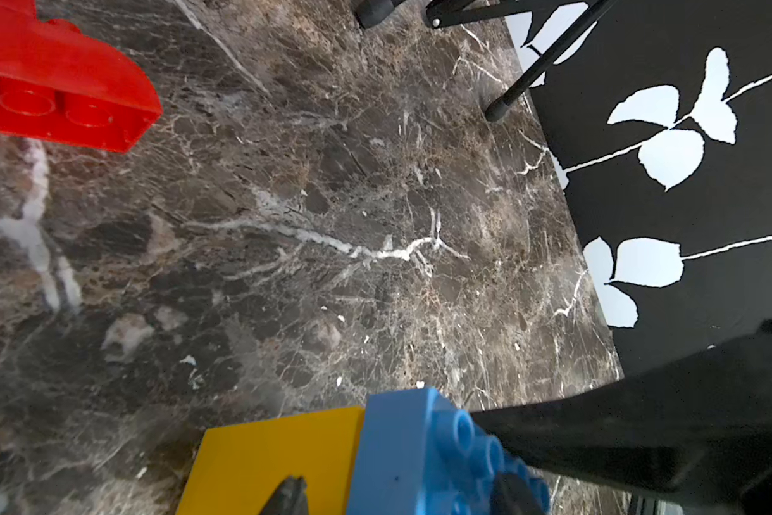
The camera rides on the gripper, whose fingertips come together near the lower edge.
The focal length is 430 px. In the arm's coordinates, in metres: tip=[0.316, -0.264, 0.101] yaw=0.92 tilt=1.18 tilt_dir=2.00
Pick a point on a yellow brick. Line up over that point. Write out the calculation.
Yellow brick: at (254, 474)
Going straight down, the gripper lands at: (391, 492)
Gap right in the picture ≈ -0.006 m
Gap up in the picture ≈ 0.004 m
Picture right, in the arm's axes = (cos(yaw), sin(yaw)) = (cos(0.92), sin(0.92)) = (0.606, 0.796)
Picture up, in the arm's axes = (-sin(yaw), cos(yaw)) = (-0.796, 0.606)
Move = gap right * picture right + gap up * picture up = -0.006 * (0.606, 0.796) + 0.004 * (-0.796, 0.606) = (-0.007, -0.002) m
Goal = tip + move = (0.316, -0.264) + (-0.007, -0.002) = (0.309, -0.266) m
Distance to move = sqrt((-0.007)^2 + (-0.002)^2) = 0.007 m
Lined up before moving (within 0.02 m)? 0.007 < 0.02, so yes
